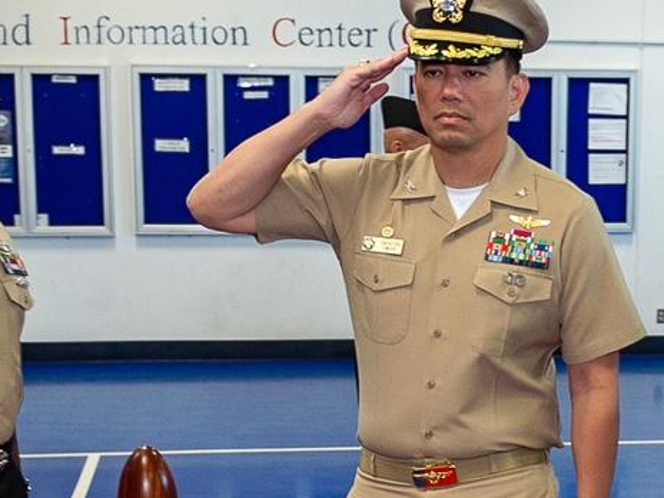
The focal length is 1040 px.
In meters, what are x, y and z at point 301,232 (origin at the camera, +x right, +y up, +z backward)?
(-0.07, 0.04, -2.59)

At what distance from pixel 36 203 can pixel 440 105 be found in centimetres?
668

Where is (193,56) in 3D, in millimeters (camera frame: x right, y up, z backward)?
(-1089, 1532, -8402)

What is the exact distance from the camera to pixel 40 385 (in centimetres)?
790

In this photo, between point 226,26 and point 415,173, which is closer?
point 415,173

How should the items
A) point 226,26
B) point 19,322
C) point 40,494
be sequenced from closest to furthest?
point 19,322 < point 40,494 < point 226,26

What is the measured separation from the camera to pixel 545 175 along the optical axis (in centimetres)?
253

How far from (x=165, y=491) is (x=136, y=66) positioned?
6.97m

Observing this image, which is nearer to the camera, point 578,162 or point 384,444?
point 384,444

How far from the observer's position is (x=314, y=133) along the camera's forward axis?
241 cm

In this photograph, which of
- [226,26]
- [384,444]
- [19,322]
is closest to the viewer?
[384,444]

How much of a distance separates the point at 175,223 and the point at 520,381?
6.42 meters

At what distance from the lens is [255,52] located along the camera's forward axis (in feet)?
27.6

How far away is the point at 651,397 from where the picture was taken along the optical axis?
7.29 m

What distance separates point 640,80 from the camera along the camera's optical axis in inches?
335

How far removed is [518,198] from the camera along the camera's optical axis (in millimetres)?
2450

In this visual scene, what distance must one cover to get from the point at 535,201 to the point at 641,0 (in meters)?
6.64

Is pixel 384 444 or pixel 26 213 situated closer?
pixel 384 444

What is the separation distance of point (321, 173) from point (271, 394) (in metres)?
5.09

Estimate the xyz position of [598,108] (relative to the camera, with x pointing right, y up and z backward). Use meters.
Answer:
(2.22, 1.17, -8.52)

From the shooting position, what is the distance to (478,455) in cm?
230

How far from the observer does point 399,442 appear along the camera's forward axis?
2325 mm

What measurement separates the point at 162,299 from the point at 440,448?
21.4ft
